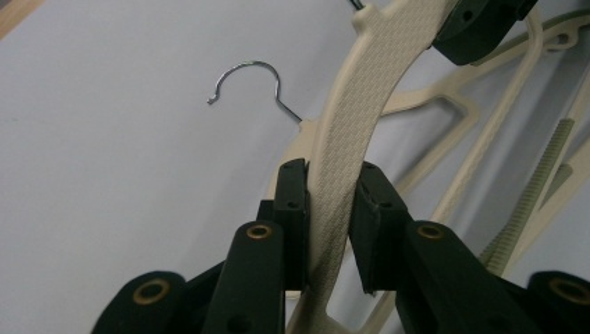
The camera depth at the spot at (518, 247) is 5.8 inches.
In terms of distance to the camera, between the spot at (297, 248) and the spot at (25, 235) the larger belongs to the spot at (25, 235).
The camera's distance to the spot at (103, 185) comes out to 8.0 inches.
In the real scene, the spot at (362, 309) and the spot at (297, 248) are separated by 3.6 inches, point to point.
